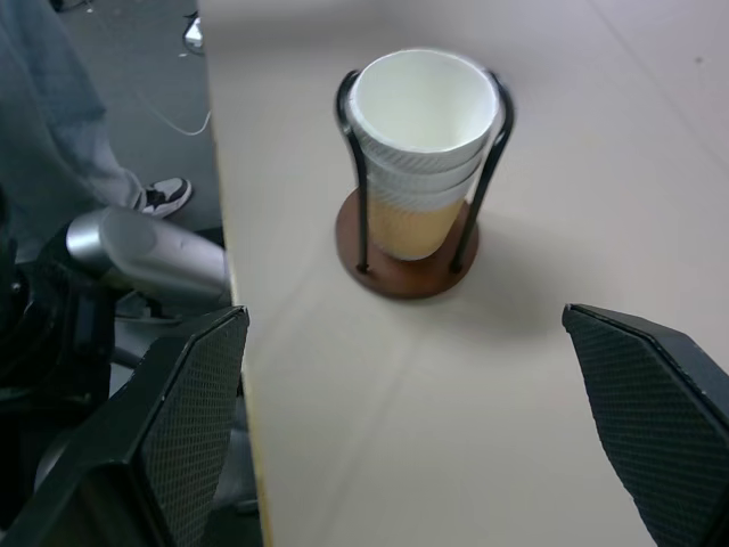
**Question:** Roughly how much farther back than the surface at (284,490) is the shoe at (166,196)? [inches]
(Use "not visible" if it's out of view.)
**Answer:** 37.1 inches

